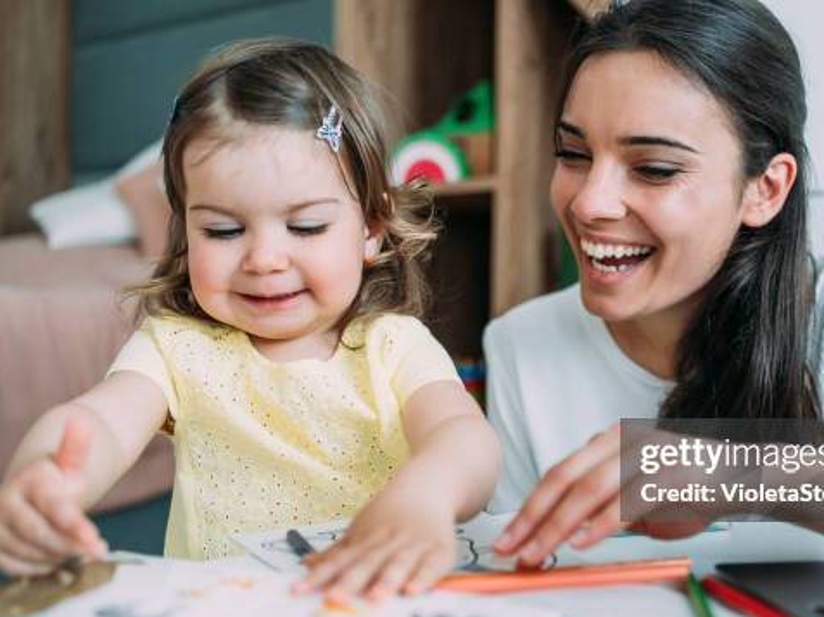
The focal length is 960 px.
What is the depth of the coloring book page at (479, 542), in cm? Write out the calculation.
Opposite edges: (235, 539), (714, 535)
Real size across the line of sight ~ 30.5 cm
Size in pixels = sqrt((714 - 235)**2 + (539 - 535)**2) = 479 px
Depth = focal length * real size / size in pixels = 960 * 30.5 / 479 = 61.1 cm
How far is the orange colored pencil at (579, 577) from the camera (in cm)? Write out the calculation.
Opposite edges: (436, 585), (692, 568)
Real size across the line of sight ~ 13.7 cm
Size in pixels = sqrt((692 - 436)**2 + (585 - 568)**2) = 257 px
Depth = focal length * real size / size in pixels = 960 * 13.7 / 257 = 51.2 cm
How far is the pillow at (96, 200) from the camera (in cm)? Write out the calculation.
Opposite edges: (30, 217), (162, 150)
Real size across the line of sight ~ 38.7 cm
Size in pixels = sqrt((162 - 30)**2 + (217 - 150)**2) = 148 px
Depth = focal length * real size / size in pixels = 960 * 38.7 / 148 = 251.0 cm
